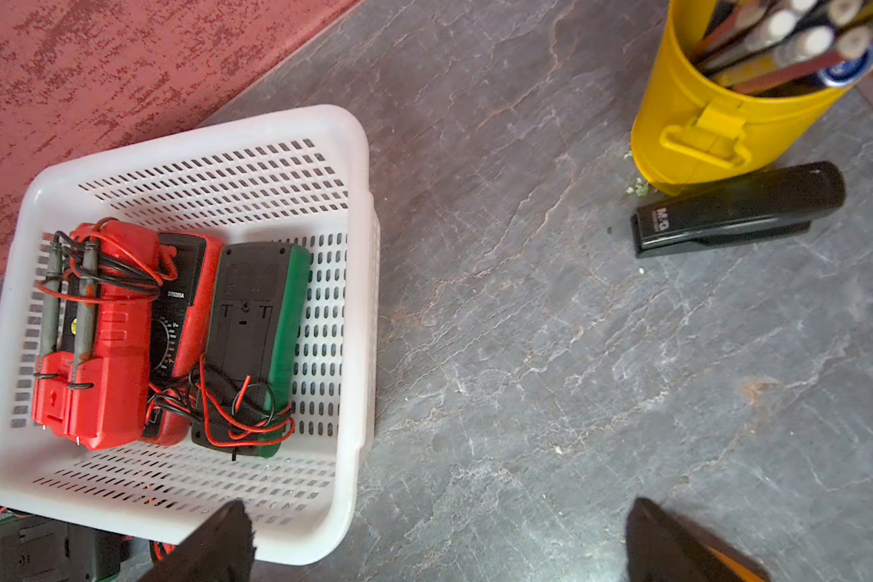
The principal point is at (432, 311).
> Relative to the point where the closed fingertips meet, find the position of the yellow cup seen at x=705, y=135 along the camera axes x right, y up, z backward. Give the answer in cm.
[14.4, 13.4, -11.0]
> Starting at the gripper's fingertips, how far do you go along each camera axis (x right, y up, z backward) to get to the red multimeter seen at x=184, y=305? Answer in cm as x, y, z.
[-23.0, 5.0, -26.3]
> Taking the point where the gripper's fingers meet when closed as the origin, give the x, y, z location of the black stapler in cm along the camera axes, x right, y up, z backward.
[19.3, 10.4, -12.9]
